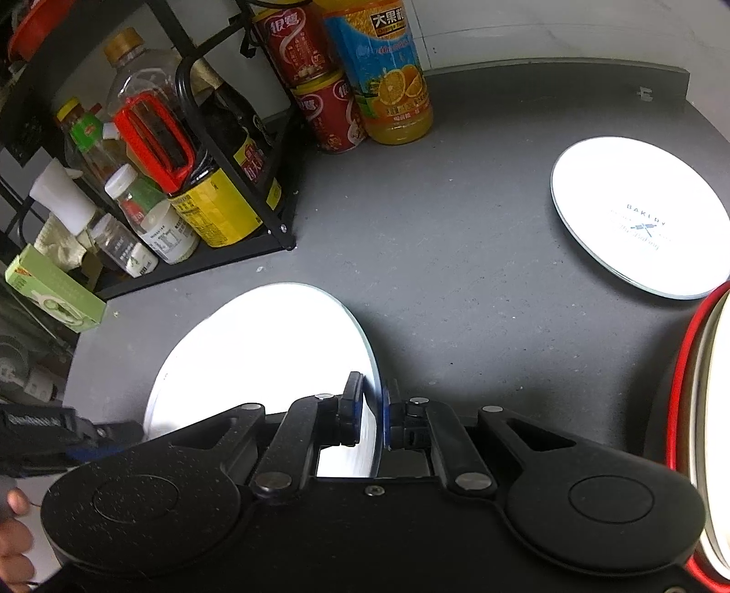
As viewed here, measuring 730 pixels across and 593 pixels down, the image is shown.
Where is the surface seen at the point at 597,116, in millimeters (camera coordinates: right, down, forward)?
(253, -210, 283)

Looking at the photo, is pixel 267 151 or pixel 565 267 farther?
pixel 267 151

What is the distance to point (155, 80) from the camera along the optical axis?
0.587 ft

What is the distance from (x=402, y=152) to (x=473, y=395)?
0.251 meters

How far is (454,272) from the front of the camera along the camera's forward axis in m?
0.239

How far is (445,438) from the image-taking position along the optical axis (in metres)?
0.074

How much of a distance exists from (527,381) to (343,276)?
0.156m

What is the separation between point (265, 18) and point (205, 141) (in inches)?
6.26

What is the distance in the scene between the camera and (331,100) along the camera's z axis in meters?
0.305

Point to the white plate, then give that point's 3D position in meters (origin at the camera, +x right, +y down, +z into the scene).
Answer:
(256, 361), at (-0.074, 0.037, 0.205)

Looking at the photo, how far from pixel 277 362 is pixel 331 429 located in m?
0.113

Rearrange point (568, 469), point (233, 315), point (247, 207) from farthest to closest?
1. point (247, 207)
2. point (233, 315)
3. point (568, 469)

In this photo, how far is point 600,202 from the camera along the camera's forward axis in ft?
0.721

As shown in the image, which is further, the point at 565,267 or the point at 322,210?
the point at 322,210

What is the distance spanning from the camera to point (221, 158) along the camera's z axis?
0.214 m

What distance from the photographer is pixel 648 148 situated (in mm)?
207

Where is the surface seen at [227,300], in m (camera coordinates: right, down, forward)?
(-0.135, -0.001, 0.297)

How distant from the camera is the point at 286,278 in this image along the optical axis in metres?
0.286
